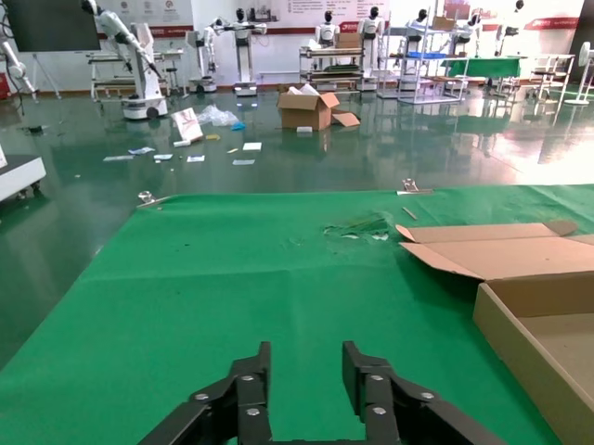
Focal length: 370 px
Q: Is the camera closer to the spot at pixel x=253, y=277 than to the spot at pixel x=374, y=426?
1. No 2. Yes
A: 1
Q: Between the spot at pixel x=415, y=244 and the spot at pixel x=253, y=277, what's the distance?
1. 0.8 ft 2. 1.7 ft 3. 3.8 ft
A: 1
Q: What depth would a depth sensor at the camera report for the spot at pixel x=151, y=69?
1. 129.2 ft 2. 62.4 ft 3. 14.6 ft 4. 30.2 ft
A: 3
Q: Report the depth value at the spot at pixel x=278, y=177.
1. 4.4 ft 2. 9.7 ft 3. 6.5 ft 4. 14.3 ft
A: 2
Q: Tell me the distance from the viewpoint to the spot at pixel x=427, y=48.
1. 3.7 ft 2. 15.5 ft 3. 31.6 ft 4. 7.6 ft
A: 2
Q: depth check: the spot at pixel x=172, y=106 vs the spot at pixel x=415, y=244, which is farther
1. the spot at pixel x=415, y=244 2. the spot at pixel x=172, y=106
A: 2
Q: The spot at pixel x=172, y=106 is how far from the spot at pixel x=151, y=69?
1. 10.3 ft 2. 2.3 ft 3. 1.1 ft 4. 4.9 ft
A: 2
